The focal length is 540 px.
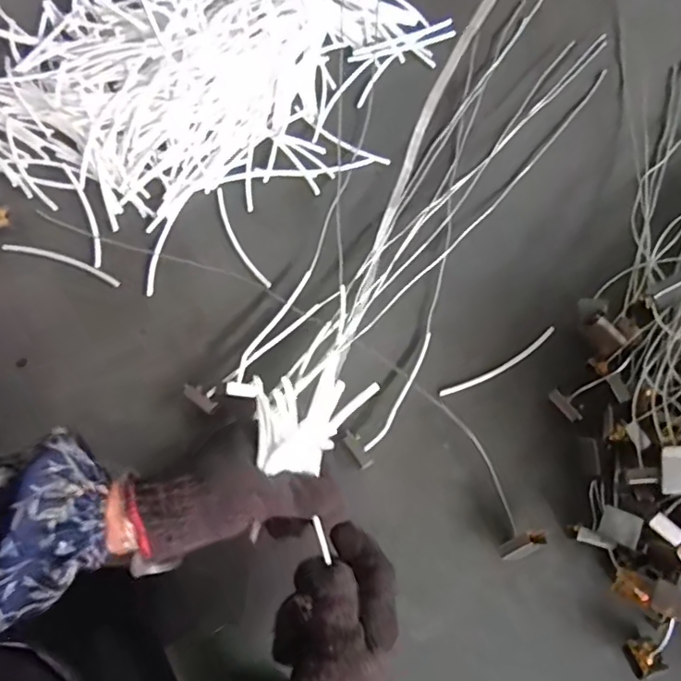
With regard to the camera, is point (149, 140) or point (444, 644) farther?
point (149, 140)

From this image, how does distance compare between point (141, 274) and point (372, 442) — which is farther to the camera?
point (141, 274)

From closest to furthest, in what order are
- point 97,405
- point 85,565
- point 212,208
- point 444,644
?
point 85,565 < point 444,644 < point 97,405 < point 212,208

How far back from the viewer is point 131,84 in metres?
0.605

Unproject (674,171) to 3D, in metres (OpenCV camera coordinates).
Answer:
(0.350, -0.176, 0.565)

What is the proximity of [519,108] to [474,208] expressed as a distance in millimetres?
139

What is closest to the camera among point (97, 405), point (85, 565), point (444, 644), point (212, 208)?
point (85, 565)

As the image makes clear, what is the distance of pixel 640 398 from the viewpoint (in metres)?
0.428

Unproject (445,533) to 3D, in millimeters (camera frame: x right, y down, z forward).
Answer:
(92, 169, 455)

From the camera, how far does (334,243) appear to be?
1.808 feet

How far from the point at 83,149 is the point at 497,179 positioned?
1.439ft

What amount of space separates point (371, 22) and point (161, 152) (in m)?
0.290

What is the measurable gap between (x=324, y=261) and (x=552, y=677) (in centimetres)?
41.6

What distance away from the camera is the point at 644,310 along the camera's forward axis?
0.487 m

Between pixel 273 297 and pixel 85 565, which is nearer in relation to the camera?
pixel 85 565

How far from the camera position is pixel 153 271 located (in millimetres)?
561

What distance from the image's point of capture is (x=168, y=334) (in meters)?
0.542

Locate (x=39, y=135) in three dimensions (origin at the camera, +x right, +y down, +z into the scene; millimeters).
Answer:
(-328, -222, 638)

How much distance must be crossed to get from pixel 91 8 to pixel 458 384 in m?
0.611

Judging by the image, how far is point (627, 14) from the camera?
0.653m

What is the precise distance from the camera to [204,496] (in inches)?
12.82

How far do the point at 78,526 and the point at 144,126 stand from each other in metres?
0.435

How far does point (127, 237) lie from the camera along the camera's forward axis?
1.913ft
